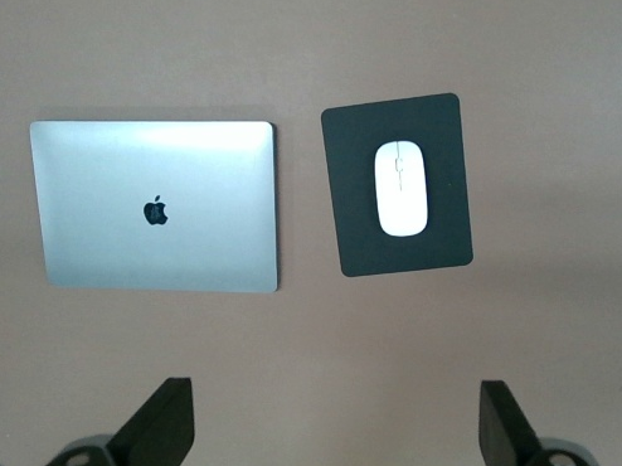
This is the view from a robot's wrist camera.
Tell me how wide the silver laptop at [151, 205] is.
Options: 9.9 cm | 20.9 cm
20.9 cm
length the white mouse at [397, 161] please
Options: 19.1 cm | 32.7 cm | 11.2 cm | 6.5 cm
11.2 cm
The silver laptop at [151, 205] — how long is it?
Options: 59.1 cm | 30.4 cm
30.4 cm
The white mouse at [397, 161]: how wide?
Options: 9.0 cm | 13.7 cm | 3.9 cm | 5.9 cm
5.9 cm
